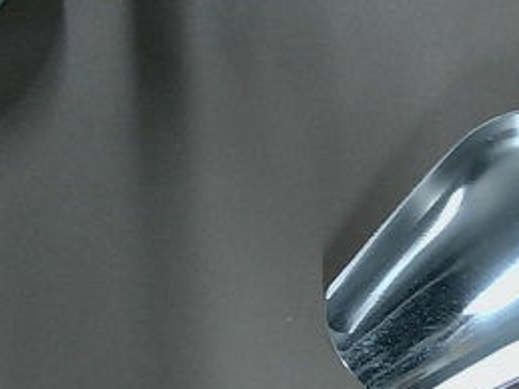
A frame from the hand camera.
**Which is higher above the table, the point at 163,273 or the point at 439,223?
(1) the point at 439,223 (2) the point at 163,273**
(1) the point at 439,223

